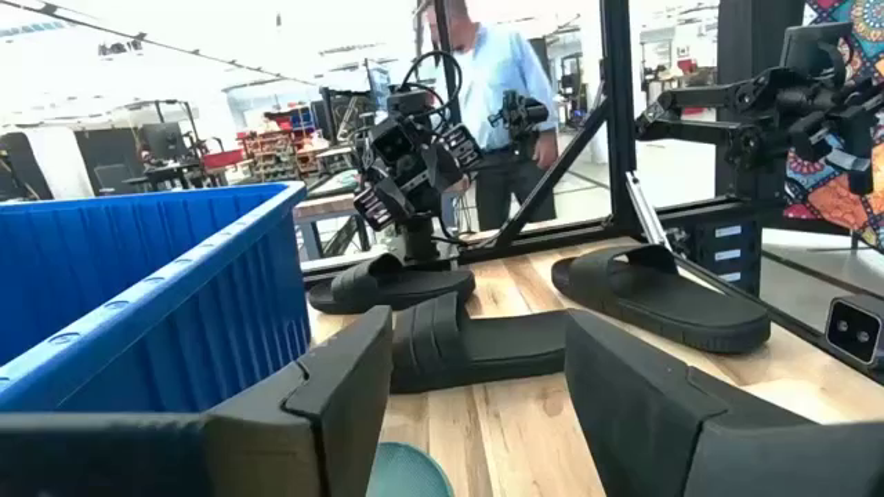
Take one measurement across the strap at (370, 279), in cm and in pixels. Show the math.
Physical size: about 11.5 cm
Endpoints: (331, 295), (401, 268)
Apparent size = sqrt((401 - 331)^2 + (295 - 268)^2) = 75 px
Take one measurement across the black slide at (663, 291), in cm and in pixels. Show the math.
Physical size: about 21.2 cm
Endpoints: (575, 258), (769, 332)
Apparent size = sqrt((769 - 575)^2 + (332 - 258)^2) = 208 px
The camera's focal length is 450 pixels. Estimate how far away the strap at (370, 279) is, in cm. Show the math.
Depth = focal length * physical size / apparent size = 450 * 11.5 / 75 = 69.0 cm
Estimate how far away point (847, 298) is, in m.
0.377
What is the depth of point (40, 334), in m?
0.551
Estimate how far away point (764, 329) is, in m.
0.415
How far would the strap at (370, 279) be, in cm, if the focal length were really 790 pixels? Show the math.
Depth = focal length * physical size / apparent size = 790 * 11.5 / 75 = 121.1 cm
